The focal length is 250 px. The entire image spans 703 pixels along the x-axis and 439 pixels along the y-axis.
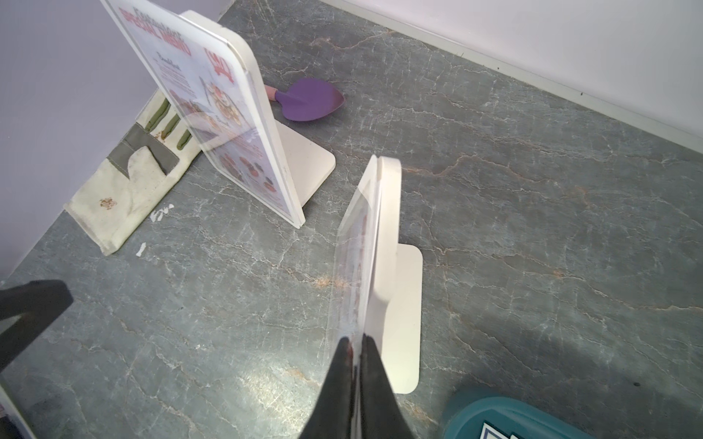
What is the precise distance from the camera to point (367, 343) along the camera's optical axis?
0.284 feet

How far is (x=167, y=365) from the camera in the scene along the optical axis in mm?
305

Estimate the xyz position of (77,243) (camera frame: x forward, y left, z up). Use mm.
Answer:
(367, 412, -43)

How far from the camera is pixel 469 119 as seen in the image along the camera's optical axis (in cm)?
34.0

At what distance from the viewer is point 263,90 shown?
16.3 cm

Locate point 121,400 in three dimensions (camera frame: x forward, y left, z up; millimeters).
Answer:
(302, 284, -214)

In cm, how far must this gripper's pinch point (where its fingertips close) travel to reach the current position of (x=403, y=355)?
21.0

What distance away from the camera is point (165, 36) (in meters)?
0.174

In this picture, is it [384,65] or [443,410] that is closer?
[443,410]

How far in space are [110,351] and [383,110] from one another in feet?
1.555

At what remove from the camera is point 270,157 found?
20.9 centimetres

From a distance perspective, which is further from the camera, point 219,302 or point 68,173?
point 68,173

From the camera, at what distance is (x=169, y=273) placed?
0.336 m

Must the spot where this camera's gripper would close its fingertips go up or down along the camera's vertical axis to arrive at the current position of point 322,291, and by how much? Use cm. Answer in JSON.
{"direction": "down", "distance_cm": 3.9}

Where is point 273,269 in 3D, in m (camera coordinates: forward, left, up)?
(0.319, 0.104, -0.068)

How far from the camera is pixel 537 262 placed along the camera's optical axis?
28.4 centimetres

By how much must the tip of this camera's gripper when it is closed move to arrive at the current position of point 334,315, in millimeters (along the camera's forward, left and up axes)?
(188, 22, -59)

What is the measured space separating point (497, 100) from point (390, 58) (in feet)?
0.549

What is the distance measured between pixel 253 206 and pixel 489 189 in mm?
315

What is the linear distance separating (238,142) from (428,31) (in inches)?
13.07

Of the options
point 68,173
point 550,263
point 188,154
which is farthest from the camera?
point 68,173

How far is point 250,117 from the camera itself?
18.2cm

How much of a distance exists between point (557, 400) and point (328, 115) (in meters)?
0.416

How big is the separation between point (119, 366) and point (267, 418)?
8.12 inches

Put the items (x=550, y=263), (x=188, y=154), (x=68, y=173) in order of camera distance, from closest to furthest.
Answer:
(x=550, y=263)
(x=188, y=154)
(x=68, y=173)

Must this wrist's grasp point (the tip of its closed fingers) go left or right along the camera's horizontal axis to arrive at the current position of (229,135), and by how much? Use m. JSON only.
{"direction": "left", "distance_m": 0.119}
